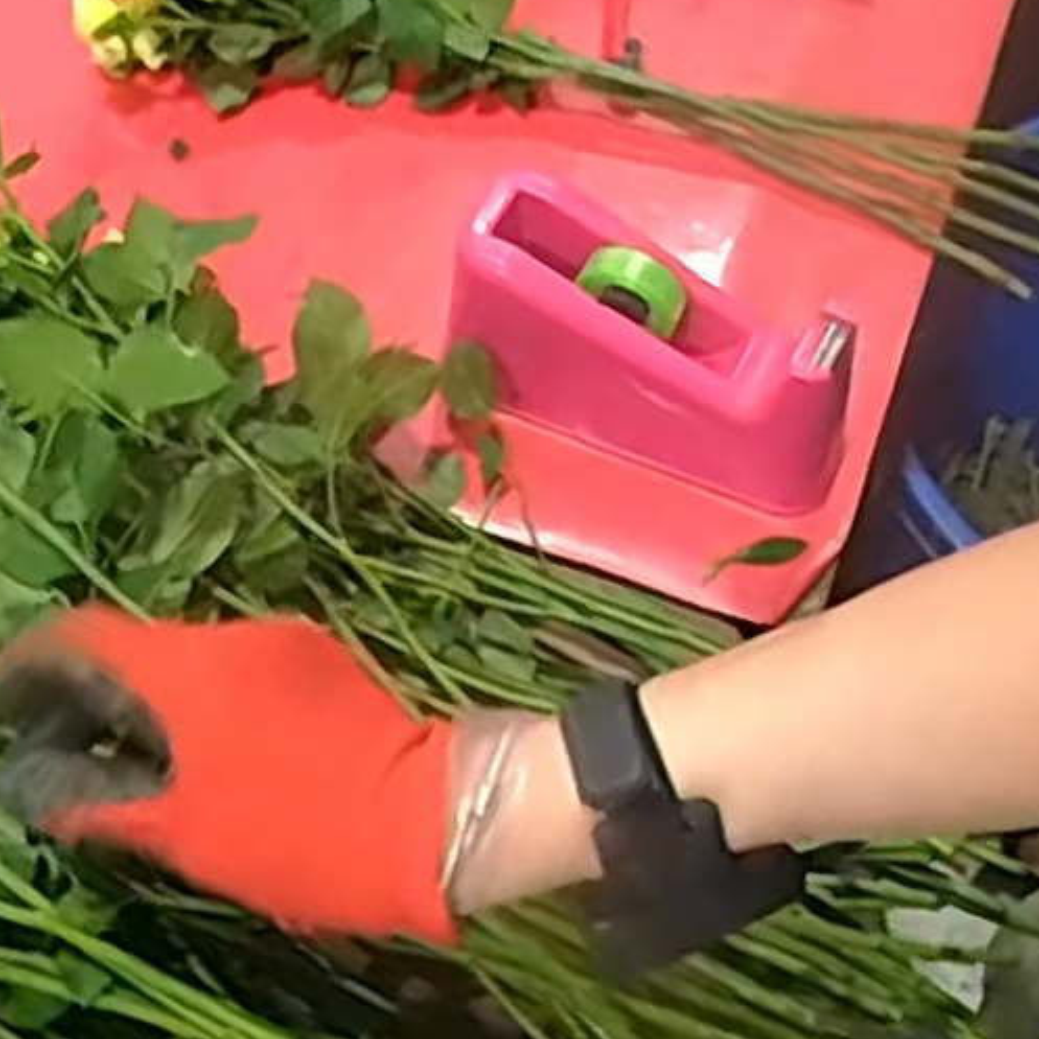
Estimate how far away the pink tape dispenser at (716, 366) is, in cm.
70.5
